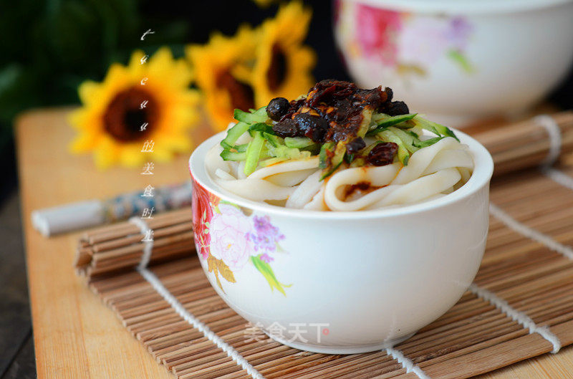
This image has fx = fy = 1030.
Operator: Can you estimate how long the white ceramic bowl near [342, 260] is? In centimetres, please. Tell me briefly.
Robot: The longest visible dimension of the white ceramic bowl near [342, 260] is 10.7 cm.
